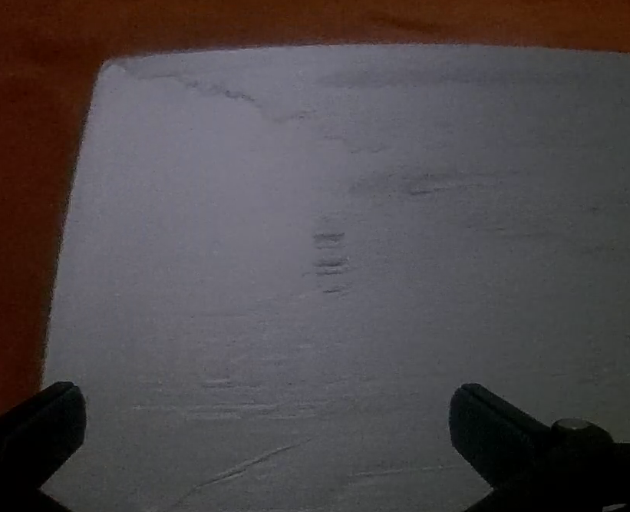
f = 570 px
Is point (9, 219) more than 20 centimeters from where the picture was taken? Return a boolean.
true

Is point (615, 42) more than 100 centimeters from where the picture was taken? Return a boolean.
false

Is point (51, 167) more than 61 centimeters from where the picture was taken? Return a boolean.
false

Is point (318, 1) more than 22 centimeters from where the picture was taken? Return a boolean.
true

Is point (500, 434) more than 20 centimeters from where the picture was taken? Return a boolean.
false

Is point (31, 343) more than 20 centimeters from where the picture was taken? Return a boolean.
true

